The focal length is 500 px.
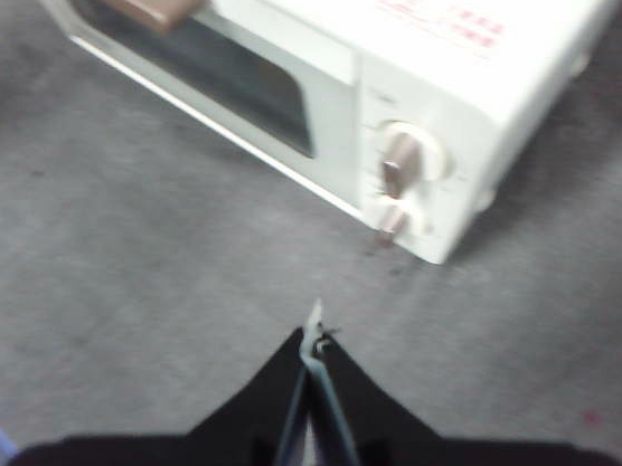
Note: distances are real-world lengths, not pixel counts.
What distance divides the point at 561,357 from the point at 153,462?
1.119ft

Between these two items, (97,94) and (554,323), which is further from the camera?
(97,94)

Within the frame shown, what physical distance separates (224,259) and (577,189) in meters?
0.269

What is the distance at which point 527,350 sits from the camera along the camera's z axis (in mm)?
339

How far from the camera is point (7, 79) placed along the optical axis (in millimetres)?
464

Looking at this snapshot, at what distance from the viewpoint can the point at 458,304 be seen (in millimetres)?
355

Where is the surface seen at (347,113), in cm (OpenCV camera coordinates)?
(1.8, -5.8, 24.5)

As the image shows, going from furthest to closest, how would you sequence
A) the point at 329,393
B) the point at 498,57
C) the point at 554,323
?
the point at 554,323, the point at 498,57, the point at 329,393

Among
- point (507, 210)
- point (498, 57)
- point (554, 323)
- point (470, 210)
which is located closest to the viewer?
point (498, 57)

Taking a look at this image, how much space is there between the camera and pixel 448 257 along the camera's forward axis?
367mm

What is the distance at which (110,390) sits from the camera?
0.357 meters

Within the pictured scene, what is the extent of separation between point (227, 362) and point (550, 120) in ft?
1.009

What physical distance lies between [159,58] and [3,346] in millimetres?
240

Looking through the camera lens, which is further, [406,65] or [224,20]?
[224,20]

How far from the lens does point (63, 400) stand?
0.357 meters

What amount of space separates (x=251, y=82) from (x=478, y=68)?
0.480ft

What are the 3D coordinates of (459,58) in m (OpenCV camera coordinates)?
(0.054, -0.064, 0.187)

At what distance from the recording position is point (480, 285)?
0.358 metres

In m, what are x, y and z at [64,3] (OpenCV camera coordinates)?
(-0.187, -0.174, 0.388)

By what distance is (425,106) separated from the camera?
201 millimetres

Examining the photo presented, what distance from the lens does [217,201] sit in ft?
1.316

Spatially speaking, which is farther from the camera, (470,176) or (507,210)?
(507,210)

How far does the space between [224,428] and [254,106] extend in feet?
0.865
